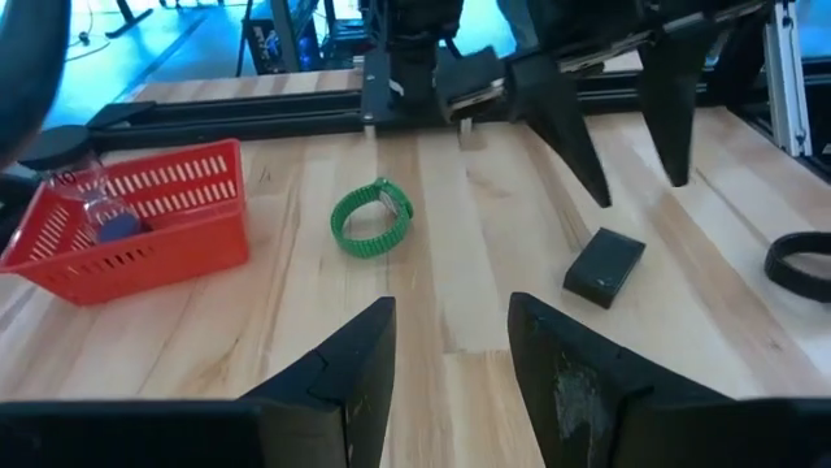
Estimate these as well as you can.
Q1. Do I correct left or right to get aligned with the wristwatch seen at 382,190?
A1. Looks like left.

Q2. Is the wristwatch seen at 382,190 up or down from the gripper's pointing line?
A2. Shift down.

